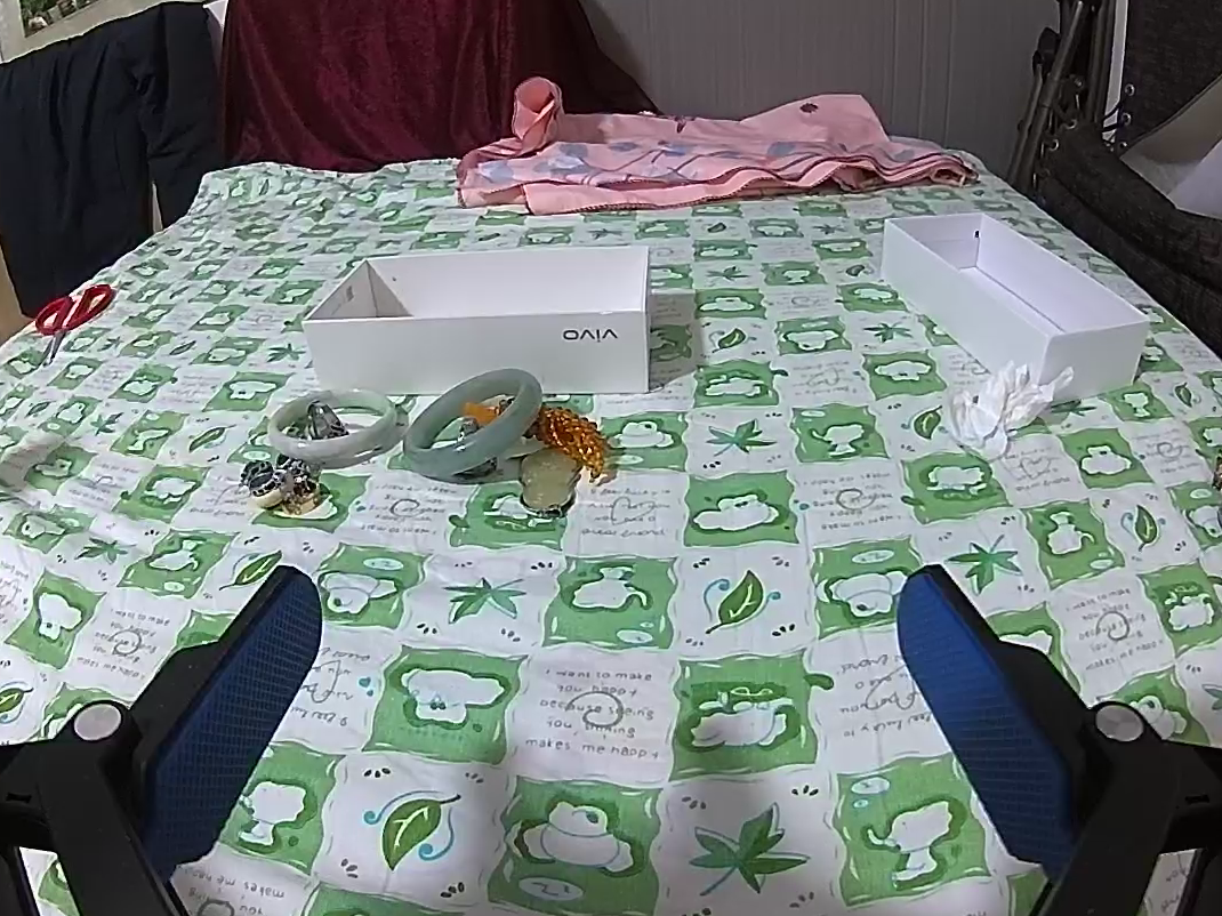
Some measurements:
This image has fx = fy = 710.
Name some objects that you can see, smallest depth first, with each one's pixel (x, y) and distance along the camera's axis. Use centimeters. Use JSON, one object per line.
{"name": "jade bangle", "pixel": [496, 439], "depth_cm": 29.4}
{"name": "crumpled white tissue", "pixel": [981, 418], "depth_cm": 30.5}
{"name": "jade bangle", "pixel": [336, 452], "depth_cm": 31.1}
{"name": "white cardboard box", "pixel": [573, 319], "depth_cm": 33.8}
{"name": "white cardboard box", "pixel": [1005, 298], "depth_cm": 42.8}
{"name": "red scissors", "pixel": [64, 314], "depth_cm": 51.1}
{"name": "pink cloth", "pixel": [552, 161], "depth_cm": 70.0}

